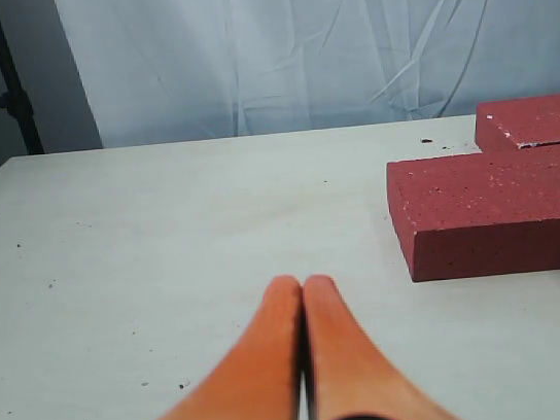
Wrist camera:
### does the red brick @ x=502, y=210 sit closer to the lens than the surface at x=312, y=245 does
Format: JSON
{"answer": true}

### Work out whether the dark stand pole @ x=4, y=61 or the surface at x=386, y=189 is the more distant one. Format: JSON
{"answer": "dark stand pole @ x=4, y=61"}

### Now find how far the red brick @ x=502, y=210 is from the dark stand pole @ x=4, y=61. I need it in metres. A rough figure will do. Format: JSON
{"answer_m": 0.67}

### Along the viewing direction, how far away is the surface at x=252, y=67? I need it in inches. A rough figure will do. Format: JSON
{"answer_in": 28}

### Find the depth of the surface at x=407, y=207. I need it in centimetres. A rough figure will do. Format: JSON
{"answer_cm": 41}

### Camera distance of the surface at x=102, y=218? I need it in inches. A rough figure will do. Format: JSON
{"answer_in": 22}

